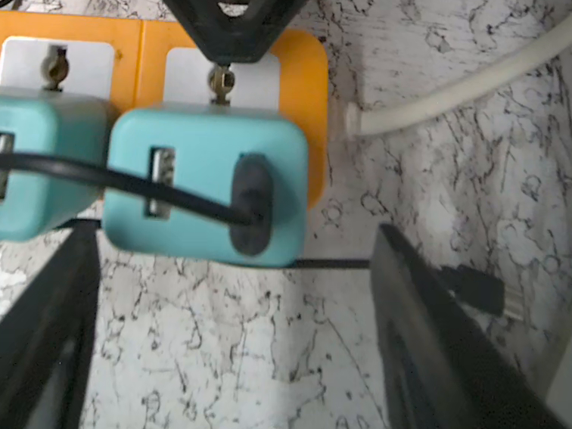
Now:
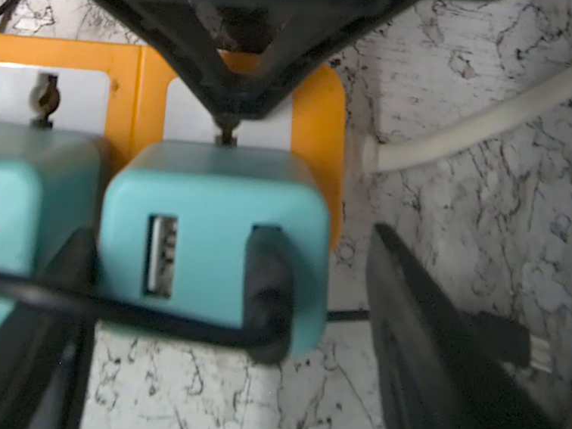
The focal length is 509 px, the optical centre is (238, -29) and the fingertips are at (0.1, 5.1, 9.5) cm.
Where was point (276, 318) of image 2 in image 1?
[258, 211]
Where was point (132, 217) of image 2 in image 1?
[136, 149]
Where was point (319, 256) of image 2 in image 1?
[300, 182]
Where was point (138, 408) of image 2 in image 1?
[141, 361]
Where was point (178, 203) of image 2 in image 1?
[175, 136]
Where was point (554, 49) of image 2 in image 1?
[522, 24]
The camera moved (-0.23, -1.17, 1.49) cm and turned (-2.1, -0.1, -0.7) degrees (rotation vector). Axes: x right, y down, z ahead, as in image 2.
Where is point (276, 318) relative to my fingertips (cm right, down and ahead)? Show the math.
Match in image 1: (258, 211)
Lens distortion: small
Corrected for the turn = (258, 211) rotated by (2.1, 0.1, 0.7) degrees = (256, 189)
Parallax in y = 189 − 318 = -129 px
Pixels from centre = 189 − (-29) = 218 px
Depth = (focal length × move down − pixels from centre × move ahead) ÷ parallax = (509 × (-1.17) − 218 × 1.49) ÷ (-129) = (-595.53 − 324.82) ÷ (-129) = -920.35 ÷ (-129) = 7.1 cm
Right of the camera ≈ 0.5 cm
Down from the camera ≈ 4.6 cm
Offset = (right, down, depth) − fingertips = (0.5, 4.6, 7.1) − (0.1, 5.1, 9.5) = (0.4, -0.5, -2.4) cm
Between the fingers? maybe
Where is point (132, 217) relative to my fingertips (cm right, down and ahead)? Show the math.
Match in image 1: (136, 149)
Lens distortion: small
Corrected for the turn = (136, 149) rotated by (2.1, 0.1, 0.7) degrees = (136, 127)
Parallax in y = 127 − 217 = -90 px
Pixels from centre = 127 − (-29) = 156 px
Depth = (focal length × move down − pixels from centre × move ahead) ÷ parallax = (509 × (-1.17) − 156 × 1.49) ÷ (-90) = (-595.53 − 232.44) ÷ (-90) = -827.97 ÷ (-90) = 9.2 cm
Right of the camera ≈ -1.9 cm
Down from the camera ≈ 4.2 cm
Offset = (right, down, depth) − fingertips = (-1.9, 4.2, 9.2) − (0.1, 5.1, 9.5) = (-2.0, -0.9, -0.3) cm
Between the fingers? yes
